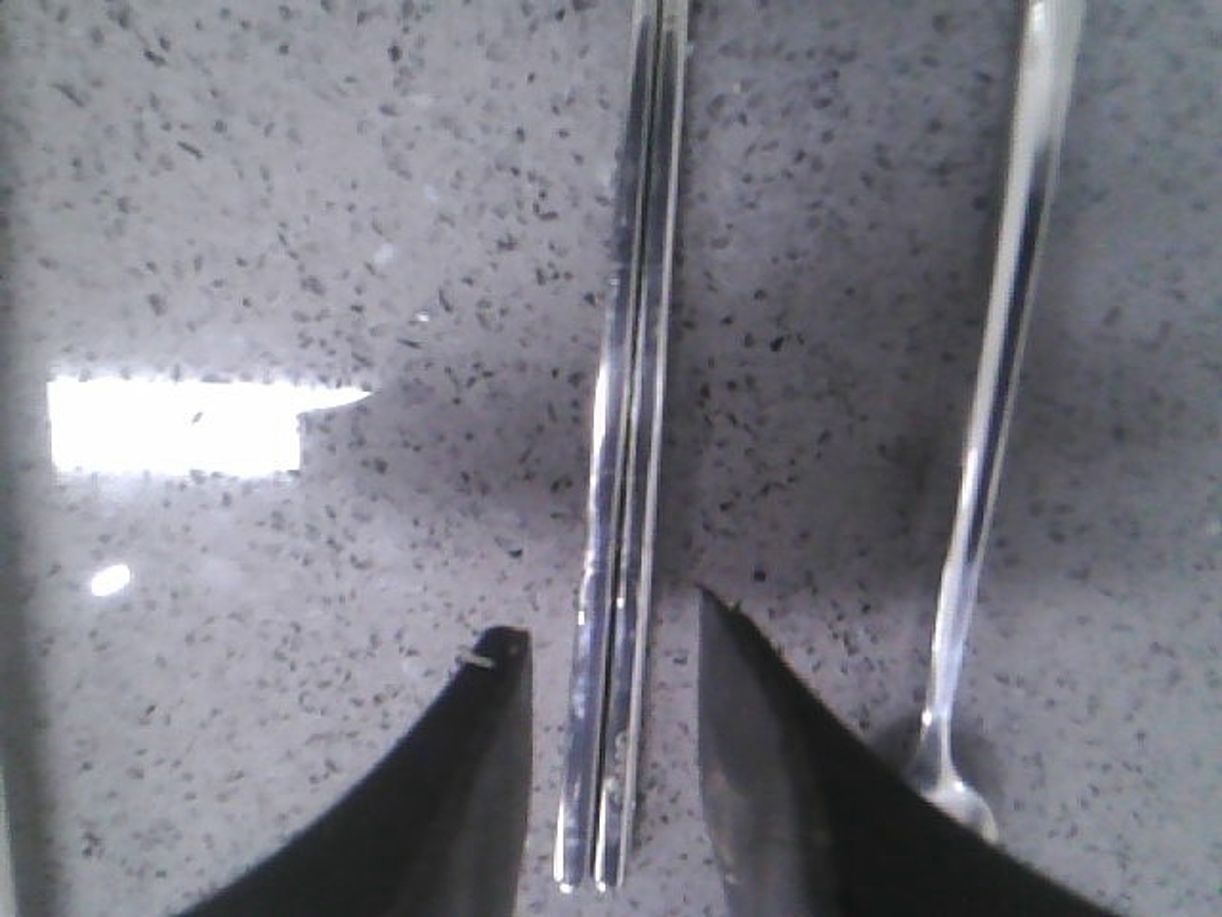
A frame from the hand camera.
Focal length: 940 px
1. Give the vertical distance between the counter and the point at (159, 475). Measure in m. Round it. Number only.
0.00
